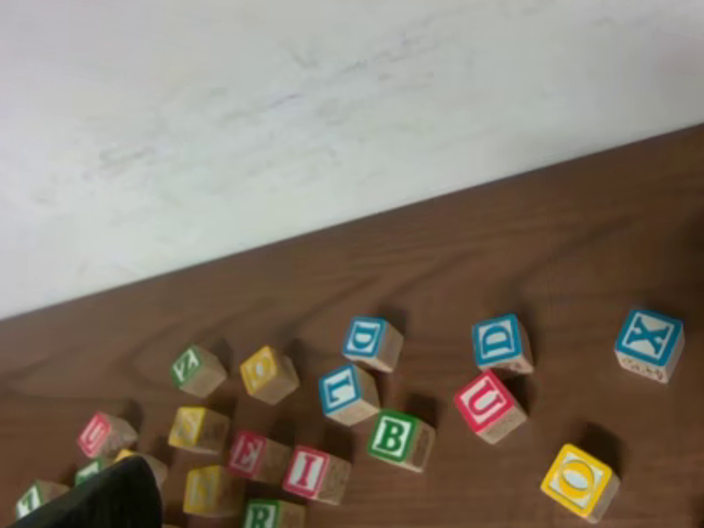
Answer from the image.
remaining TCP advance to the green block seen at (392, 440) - 8.6 inches.
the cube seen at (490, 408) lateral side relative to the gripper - Right.
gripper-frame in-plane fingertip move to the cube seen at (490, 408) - Right: 1.4 inches, down: 5.5 inches.
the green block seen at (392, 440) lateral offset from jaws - Left: 1.0 inches.
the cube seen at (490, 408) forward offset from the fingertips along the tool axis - 8.4 inches.
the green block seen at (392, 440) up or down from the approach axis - Down.
